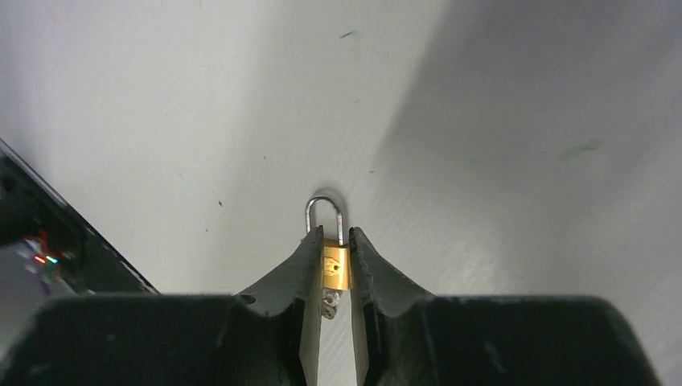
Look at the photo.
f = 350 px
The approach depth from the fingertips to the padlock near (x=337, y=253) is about 1.4 inches.
